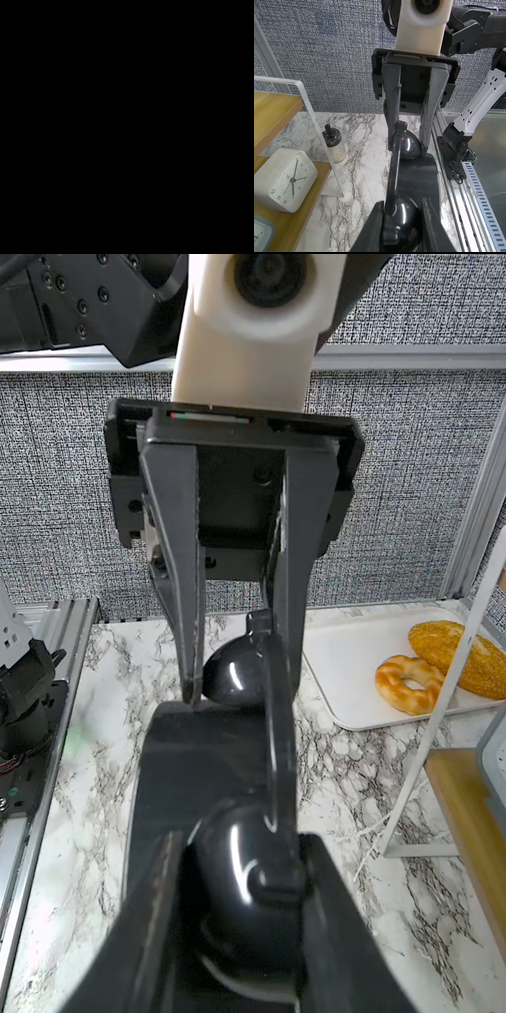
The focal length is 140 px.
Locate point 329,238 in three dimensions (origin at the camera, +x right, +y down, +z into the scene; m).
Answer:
(-0.126, 0.274, 0.382)

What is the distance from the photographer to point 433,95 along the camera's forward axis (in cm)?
12.9

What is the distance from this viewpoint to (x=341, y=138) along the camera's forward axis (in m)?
0.50

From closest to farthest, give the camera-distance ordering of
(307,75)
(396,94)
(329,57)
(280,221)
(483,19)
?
(396,94), (483,19), (280,221), (329,57), (307,75)

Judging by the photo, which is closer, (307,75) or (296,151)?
(296,151)

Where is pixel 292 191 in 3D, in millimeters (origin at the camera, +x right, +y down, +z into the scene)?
(-148, 106, 265)

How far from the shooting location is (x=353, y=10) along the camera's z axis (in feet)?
1.80

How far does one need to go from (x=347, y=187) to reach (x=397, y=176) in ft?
1.43

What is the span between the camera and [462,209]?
0.41 meters

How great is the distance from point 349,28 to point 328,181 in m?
0.54

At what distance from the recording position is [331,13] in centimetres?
56.2

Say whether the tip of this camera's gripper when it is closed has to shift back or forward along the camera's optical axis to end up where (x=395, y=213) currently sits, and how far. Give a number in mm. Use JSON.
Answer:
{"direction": "back", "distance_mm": 19}

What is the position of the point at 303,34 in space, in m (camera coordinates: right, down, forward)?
(-0.297, -0.342, 0.616)

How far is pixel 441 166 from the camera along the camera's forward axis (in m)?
0.52

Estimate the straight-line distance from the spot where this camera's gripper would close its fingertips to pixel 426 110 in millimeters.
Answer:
80

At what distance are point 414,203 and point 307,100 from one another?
8.60 inches

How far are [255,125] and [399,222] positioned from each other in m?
0.21

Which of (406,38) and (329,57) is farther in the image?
(329,57)

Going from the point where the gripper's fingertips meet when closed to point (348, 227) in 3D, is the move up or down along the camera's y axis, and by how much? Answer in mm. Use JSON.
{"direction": "down", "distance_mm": 208}

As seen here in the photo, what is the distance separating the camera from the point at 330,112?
2.422 feet

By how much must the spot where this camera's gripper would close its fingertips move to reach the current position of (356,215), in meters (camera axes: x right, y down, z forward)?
(-0.079, 0.191, 0.323)

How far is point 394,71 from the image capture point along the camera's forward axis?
139mm

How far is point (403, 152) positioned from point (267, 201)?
25.1 cm

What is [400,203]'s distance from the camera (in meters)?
0.08

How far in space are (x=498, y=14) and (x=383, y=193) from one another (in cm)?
49.6

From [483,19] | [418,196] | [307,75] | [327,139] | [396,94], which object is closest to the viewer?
[418,196]

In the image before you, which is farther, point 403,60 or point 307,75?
point 307,75
